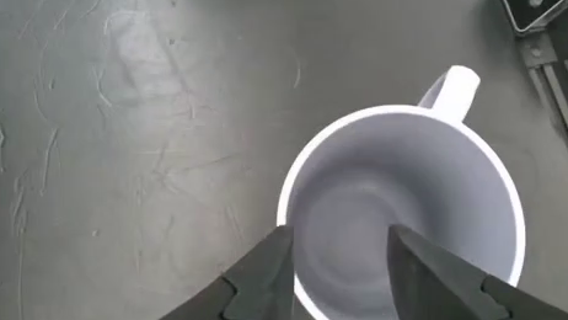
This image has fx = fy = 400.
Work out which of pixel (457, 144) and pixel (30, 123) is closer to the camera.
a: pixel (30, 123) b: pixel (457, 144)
b
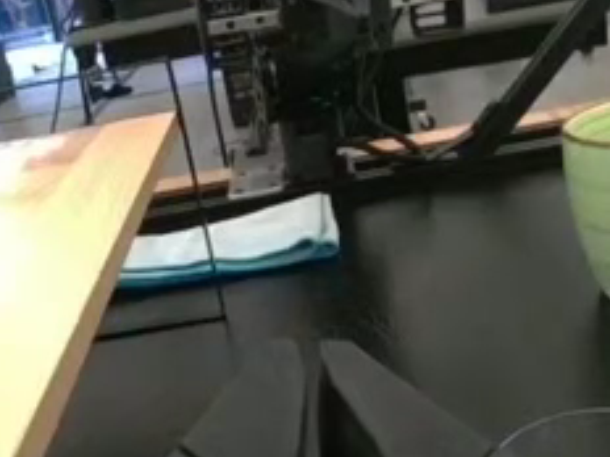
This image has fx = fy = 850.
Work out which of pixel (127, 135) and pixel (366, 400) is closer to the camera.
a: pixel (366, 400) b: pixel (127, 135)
a
